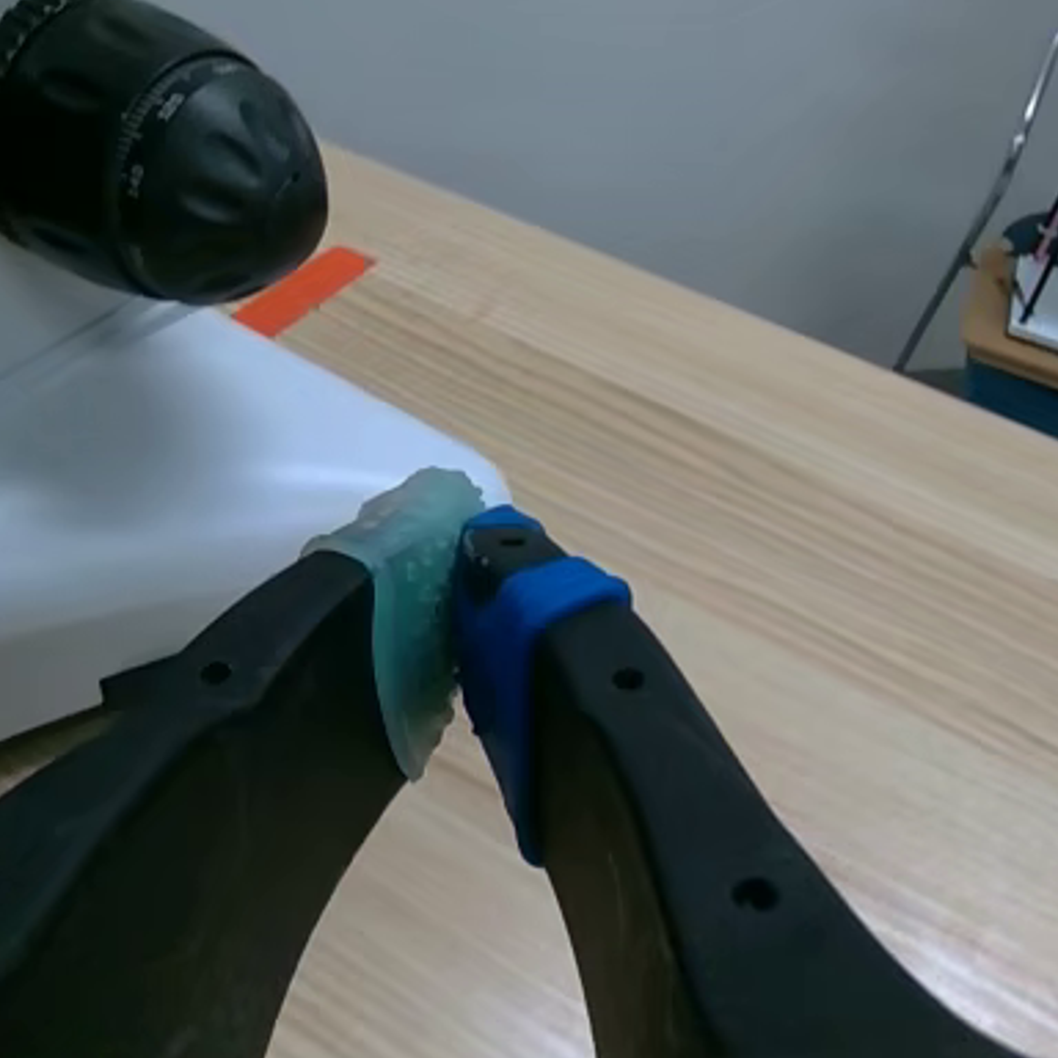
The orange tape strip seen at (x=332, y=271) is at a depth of 42 centimeters.
